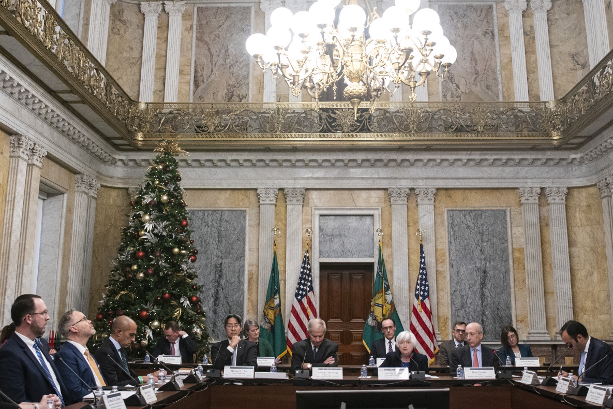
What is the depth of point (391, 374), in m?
7.289
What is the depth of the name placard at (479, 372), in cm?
753.5
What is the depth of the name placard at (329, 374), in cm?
732.0
